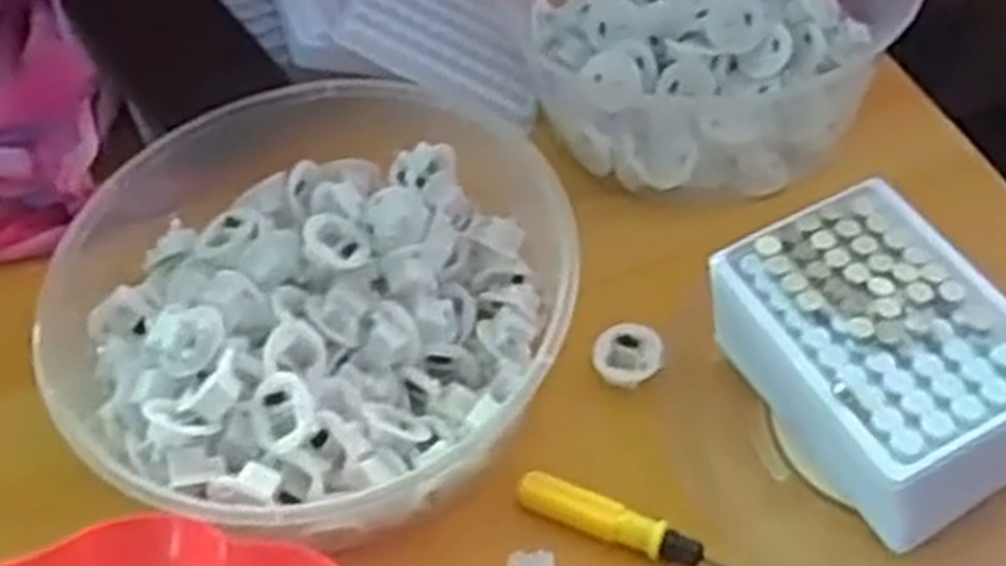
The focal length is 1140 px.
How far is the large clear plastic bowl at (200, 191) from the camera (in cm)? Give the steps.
Endpoints: (31, 316), (575, 316)
Actual size: about 25.7 cm
Size in pixels = 575 - 31 = 544 px
Depth = focal length * actual size / size in pixels = 1140 * 25.7 / 544 = 53.9 cm
